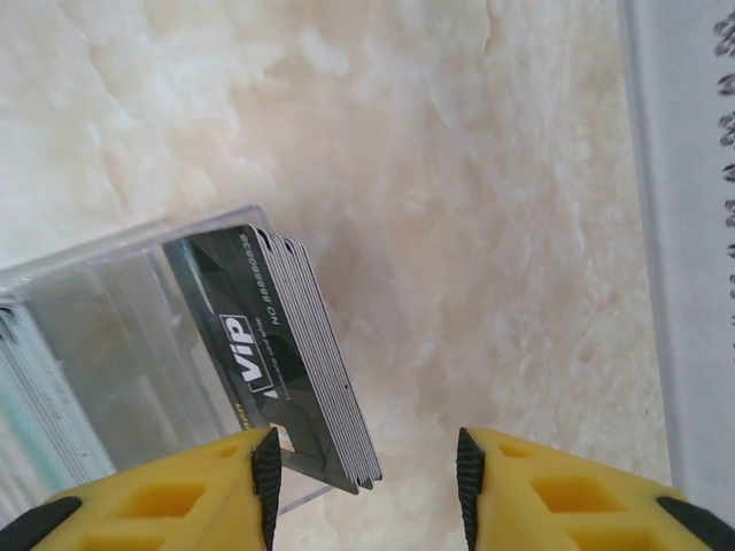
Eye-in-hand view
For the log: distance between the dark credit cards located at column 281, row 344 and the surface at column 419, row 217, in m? 0.130
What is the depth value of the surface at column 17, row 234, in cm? 15.7
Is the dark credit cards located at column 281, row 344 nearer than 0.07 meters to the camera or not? no
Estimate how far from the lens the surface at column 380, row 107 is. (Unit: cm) 22.0
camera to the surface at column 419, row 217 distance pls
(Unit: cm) 23.9
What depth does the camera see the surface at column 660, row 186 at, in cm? 34.5
